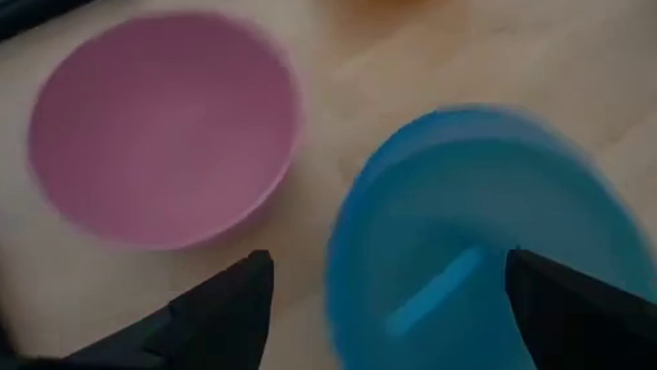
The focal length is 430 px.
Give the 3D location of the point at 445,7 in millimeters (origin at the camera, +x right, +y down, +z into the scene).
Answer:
(98, -149, 353)

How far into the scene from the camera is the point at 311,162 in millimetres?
303

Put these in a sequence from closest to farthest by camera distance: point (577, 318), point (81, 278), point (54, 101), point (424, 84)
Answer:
1. point (577, 318)
2. point (54, 101)
3. point (81, 278)
4. point (424, 84)

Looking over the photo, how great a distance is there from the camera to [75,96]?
0.259 m

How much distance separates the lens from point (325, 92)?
324 millimetres

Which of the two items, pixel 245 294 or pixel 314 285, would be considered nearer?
pixel 245 294

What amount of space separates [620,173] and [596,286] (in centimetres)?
27.0

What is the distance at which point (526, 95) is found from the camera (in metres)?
0.319

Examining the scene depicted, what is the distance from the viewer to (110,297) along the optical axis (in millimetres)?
272

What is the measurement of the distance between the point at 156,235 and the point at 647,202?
323 mm

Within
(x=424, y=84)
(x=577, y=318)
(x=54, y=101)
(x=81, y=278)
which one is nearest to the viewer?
(x=577, y=318)

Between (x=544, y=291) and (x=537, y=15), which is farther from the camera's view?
(x=537, y=15)

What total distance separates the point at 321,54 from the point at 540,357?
0.953ft

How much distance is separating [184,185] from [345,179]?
10.7 centimetres

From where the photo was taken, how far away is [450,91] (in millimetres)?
322

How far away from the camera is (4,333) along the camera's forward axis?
266mm

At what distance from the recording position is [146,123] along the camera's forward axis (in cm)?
29.2

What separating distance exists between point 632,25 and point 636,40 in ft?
0.049

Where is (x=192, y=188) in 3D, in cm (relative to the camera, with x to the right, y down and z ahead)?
(-8.9, 0.2, 28.4)

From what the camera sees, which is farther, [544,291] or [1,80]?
[1,80]

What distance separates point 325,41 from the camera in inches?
13.46

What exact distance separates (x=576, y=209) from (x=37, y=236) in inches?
13.13

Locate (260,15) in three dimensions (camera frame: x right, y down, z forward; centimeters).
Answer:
(-5.5, -13.8, 35.3)
